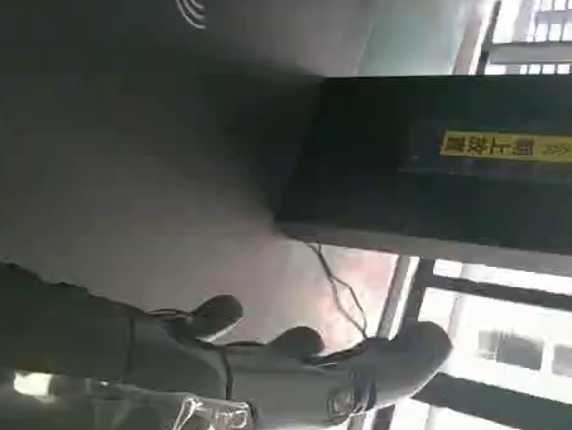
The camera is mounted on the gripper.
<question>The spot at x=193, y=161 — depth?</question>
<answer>approximately 32.3 cm</answer>
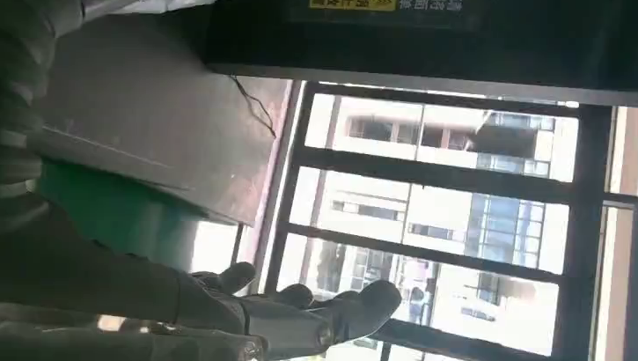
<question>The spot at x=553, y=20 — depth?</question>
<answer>approximately 34.0 cm</answer>
